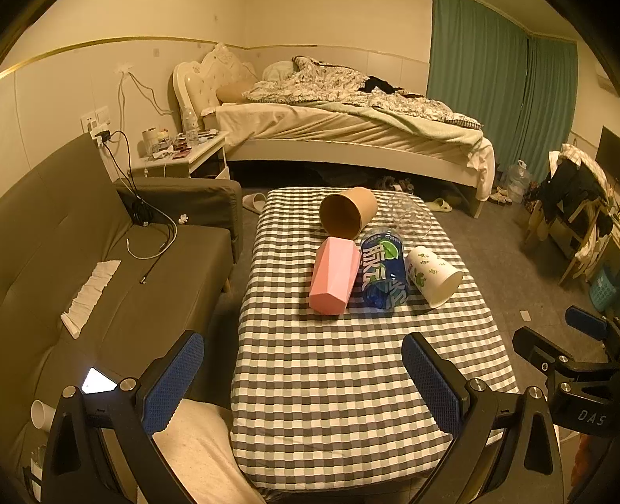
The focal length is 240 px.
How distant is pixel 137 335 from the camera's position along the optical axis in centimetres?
46.9

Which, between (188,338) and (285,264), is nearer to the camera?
(188,338)

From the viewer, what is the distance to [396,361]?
0.27m

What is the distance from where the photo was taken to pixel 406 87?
2162 millimetres

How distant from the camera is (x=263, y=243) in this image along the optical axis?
1.374ft

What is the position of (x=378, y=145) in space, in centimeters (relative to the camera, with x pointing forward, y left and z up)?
(131.8, -41.1, 64.1)

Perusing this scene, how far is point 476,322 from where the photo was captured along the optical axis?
0.31m

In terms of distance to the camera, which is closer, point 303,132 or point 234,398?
point 234,398

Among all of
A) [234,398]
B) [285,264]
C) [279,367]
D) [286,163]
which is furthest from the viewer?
[286,163]

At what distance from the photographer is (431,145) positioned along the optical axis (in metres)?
1.26

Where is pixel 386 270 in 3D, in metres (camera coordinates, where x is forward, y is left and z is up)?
(0.296, -0.096, -0.023)

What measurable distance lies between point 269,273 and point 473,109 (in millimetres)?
3391

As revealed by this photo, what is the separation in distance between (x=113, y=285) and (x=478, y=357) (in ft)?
2.99

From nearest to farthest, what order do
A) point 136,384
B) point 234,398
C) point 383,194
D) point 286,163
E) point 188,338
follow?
point 136,384, point 188,338, point 234,398, point 383,194, point 286,163

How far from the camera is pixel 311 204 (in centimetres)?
52.6

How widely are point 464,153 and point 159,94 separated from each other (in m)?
1.88

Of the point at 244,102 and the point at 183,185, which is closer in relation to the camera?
the point at 183,185

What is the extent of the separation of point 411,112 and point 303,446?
159.4cm

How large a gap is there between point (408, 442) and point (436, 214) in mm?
1604

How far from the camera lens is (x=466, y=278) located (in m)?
0.38

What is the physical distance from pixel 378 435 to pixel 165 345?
498 mm

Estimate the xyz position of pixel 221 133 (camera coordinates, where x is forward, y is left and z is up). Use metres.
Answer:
(1.187, 0.490, 0.674)

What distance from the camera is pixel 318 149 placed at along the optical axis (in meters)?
1.36
